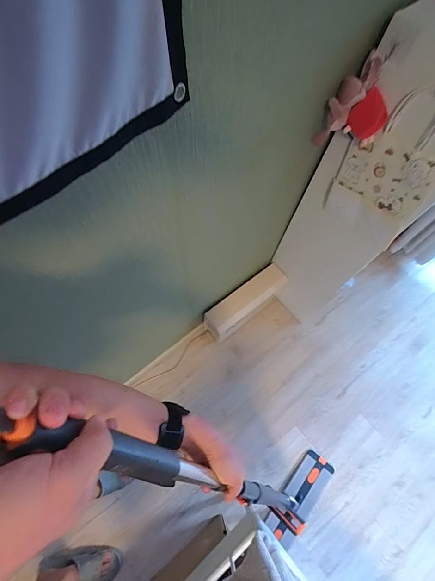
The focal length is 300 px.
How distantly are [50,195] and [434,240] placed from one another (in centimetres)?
162.1

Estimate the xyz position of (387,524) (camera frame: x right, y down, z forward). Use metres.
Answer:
(0.665, 0.922, 1.150)

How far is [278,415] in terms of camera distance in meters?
1.270

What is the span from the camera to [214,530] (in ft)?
3.270

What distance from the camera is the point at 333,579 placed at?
3.460 ft

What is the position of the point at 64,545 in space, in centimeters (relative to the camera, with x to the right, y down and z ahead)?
(-57.3, 94.9, 104.0)

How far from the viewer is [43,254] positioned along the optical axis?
1.369 feet

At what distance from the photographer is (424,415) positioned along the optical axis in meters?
1.320

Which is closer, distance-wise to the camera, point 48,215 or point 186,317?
point 48,215

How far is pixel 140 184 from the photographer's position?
460 millimetres

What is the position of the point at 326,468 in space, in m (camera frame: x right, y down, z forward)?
(0.442, 0.732, 1.200)

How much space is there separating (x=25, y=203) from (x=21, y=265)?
11.3cm

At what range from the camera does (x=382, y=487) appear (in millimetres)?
1201

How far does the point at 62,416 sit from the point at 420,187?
78.1 cm

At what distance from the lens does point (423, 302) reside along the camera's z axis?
1.542 m

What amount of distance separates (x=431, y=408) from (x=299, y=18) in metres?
1.514

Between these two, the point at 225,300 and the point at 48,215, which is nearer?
the point at 48,215

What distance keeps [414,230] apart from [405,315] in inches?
16.19

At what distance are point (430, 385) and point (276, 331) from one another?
73.4cm

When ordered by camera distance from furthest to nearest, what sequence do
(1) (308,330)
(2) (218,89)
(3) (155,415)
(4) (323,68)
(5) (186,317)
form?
(1) (308,330) → (5) (186,317) → (4) (323,68) → (2) (218,89) → (3) (155,415)

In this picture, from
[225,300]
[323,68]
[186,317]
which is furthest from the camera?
[225,300]

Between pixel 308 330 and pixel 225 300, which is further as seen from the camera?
pixel 308 330

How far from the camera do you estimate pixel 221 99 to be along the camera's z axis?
0.460 metres
